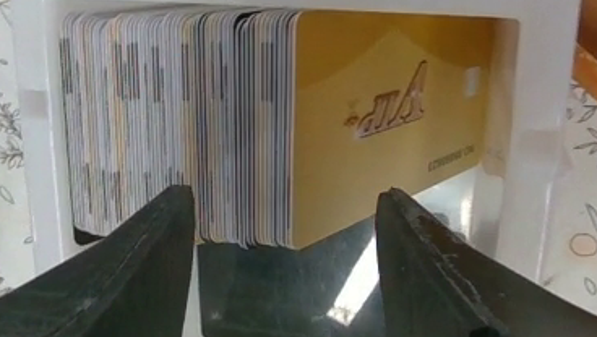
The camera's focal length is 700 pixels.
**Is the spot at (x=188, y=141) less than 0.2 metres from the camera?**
Yes.

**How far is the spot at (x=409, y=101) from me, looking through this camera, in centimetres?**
17

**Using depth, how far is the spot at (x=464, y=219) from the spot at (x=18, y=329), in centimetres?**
17

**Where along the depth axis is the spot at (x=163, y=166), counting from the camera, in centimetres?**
16

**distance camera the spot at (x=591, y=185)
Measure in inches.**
9

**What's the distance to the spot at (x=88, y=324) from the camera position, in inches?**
3

